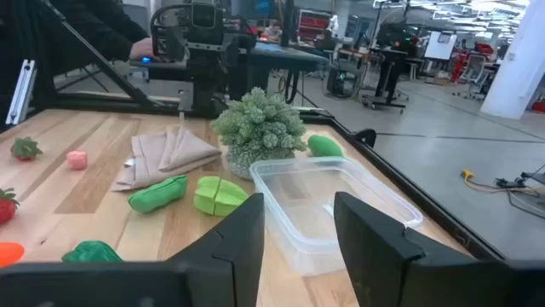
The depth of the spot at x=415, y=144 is 3.411 m.
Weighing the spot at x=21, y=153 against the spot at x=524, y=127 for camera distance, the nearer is the spot at x=21, y=153.
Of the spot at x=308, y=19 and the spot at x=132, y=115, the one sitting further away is the spot at x=308, y=19.
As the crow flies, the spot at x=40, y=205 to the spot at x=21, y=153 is 0.138 m.
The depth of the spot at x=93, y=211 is 0.351 m.
